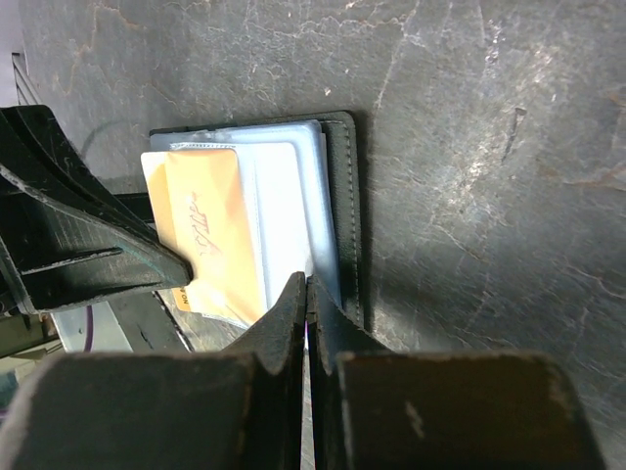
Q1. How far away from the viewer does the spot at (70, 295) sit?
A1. 0.20 m

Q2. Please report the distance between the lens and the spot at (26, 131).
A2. 0.19 m

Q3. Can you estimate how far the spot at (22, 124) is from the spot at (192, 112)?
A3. 0.08 m

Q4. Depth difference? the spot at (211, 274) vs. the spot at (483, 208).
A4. 0.09 m

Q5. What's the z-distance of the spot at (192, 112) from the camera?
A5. 0.21 m

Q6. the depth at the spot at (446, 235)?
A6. 0.11 m

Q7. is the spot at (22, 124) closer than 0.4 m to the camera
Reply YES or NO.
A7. YES

